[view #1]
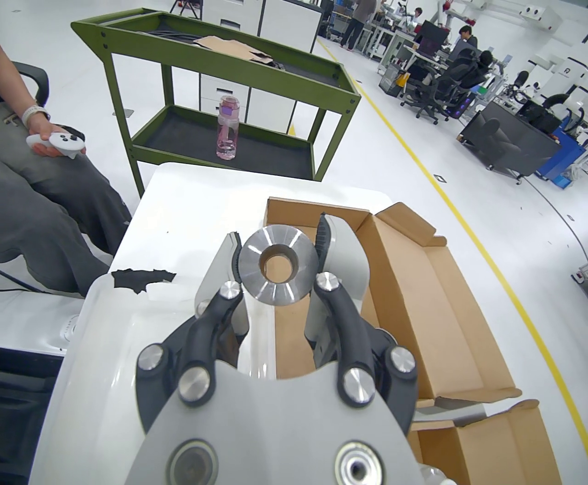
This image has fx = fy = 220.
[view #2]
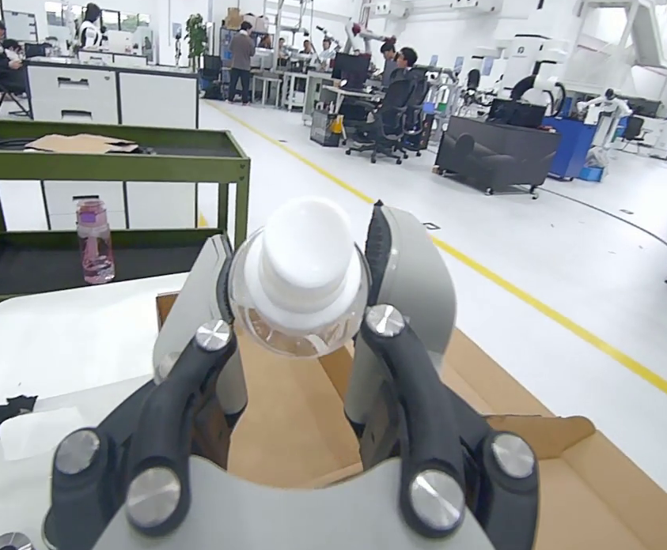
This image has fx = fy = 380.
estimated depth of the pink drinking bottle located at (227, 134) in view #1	80 cm
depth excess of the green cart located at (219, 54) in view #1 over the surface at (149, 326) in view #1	18 cm
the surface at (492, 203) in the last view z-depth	347 cm
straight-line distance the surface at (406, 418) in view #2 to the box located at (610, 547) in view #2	45 cm
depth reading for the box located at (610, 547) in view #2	37 cm
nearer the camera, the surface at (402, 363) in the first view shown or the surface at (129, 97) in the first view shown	the surface at (402, 363) in the first view shown
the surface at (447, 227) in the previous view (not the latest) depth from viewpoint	164 cm
